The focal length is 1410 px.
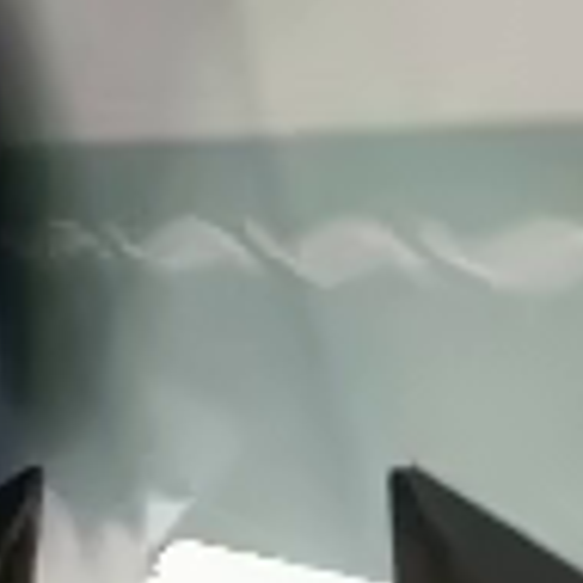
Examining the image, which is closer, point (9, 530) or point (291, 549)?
point (9, 530)

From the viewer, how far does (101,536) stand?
1.009 ft

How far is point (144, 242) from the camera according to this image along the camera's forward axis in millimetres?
264

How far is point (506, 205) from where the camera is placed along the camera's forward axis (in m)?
0.209

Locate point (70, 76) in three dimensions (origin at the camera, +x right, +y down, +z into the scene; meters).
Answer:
(-0.042, -0.040, 0.261)

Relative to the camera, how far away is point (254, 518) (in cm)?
27.2

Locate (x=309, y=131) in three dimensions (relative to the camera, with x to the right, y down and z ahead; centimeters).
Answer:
(0.3, -2.6, 22.8)

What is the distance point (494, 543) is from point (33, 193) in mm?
143

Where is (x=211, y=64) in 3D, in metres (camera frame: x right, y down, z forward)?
(-0.014, -0.039, 0.237)

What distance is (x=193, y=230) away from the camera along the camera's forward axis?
0.834ft

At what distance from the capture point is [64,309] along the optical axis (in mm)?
288

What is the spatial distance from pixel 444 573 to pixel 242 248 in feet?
0.303

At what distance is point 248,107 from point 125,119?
0.102 feet

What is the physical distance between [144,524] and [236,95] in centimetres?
10.3

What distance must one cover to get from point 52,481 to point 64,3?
0.369 feet

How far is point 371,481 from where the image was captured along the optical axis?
0.247 metres

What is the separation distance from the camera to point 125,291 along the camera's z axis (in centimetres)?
27.3

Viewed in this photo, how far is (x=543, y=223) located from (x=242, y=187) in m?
0.059

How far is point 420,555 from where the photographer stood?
0.180 metres

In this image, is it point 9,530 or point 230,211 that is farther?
point 230,211
